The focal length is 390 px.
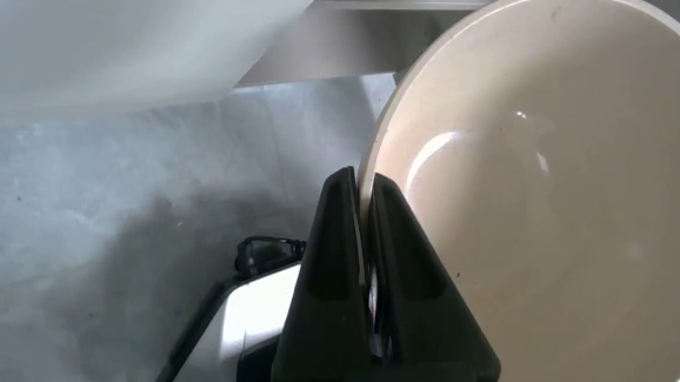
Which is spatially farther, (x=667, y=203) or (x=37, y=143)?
(x=37, y=143)

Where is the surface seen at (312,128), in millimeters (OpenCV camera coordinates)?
(-60, -133, 824)

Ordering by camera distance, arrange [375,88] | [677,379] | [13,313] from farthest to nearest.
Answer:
1. [375,88]
2. [13,313]
3. [677,379]

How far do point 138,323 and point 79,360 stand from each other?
102 millimetres

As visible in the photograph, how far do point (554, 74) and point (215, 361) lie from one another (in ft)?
1.638

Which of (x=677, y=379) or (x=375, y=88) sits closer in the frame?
(x=677, y=379)

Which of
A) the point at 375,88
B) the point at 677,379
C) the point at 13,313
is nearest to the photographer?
the point at 677,379

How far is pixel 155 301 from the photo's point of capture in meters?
0.672

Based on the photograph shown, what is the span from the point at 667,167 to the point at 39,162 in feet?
2.408

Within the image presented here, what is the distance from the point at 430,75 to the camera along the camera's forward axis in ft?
0.460

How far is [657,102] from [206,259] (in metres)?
0.691

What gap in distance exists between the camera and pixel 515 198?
0.603 ft

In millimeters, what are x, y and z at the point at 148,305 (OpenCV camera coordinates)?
(-340, 203, 667)

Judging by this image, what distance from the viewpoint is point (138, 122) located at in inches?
25.62

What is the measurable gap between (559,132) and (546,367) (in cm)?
10.1

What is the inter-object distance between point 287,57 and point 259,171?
0.752ft

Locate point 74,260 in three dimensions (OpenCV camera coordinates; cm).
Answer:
(-43.1, 11.3, 60.6)

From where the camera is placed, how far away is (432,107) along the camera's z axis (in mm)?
160

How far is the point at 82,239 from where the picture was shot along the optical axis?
0.611 m

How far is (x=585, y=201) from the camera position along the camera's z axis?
0.174 meters

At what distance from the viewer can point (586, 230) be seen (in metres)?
0.173

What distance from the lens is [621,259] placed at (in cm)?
16.2

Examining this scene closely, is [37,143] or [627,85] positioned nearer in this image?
[627,85]
